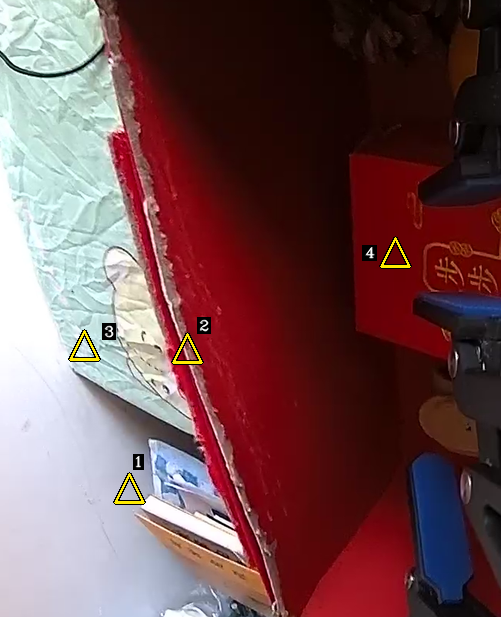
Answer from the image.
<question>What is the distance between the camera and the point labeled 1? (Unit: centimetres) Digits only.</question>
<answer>69.9</answer>
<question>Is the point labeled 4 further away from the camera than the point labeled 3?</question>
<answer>no</answer>
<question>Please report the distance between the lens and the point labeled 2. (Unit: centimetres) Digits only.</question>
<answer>17.6</answer>
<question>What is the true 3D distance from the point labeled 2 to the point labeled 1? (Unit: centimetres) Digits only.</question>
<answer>58.3</answer>
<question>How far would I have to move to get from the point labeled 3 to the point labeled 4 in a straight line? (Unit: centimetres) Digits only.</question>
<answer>40.3</answer>
